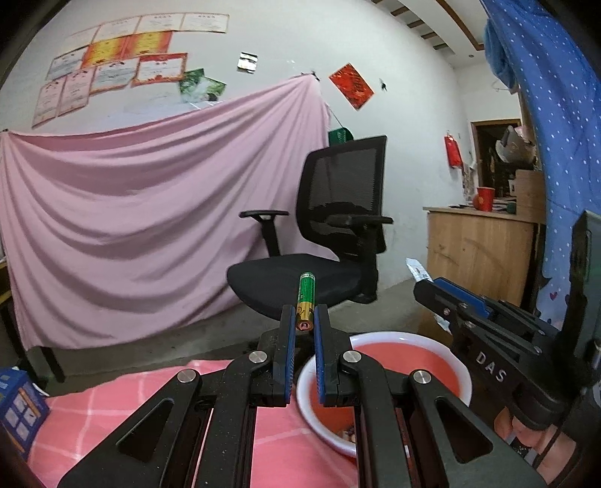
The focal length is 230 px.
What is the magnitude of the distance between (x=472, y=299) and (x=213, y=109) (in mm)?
1179

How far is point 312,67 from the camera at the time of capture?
1.145 m

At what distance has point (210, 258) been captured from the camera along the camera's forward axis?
99.6 cm

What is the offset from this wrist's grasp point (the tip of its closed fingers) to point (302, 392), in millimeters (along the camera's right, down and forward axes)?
(2, 174, 169)

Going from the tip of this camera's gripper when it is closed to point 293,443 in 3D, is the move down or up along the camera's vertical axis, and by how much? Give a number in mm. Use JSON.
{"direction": "down", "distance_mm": 176}

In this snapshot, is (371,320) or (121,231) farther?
(371,320)

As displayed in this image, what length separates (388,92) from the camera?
153.2 centimetres

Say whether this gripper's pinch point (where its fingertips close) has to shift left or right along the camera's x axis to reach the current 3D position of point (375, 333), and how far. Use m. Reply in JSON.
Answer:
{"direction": "right", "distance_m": 0.150}

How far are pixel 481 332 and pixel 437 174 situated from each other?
253.7cm

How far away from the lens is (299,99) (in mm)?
1101

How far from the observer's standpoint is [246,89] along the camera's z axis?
98.1cm

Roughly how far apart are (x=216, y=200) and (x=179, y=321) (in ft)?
1.903

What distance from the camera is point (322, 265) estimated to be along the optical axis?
85.4 cm

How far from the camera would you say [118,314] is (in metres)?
0.761

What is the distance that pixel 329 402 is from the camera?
0.066 meters

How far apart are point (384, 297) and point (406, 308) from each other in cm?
22.2

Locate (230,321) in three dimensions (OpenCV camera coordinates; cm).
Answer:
(-37.6, 36.1, 114.7)

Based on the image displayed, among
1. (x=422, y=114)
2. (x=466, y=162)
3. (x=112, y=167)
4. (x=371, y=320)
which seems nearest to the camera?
(x=112, y=167)

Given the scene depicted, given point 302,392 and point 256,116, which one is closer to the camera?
point 302,392

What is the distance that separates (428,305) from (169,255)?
0.993 m

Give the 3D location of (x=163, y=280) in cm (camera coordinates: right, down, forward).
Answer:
(-60.4, 11.8, 87.5)

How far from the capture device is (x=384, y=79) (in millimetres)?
1493

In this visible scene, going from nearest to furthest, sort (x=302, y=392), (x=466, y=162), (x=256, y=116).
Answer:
(x=302, y=392)
(x=256, y=116)
(x=466, y=162)

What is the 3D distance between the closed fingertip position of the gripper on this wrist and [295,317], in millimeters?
21

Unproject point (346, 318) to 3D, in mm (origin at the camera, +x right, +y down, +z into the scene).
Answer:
(285, 419, 1411)

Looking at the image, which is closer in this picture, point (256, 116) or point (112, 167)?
point (112, 167)

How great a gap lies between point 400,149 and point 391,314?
1330 millimetres
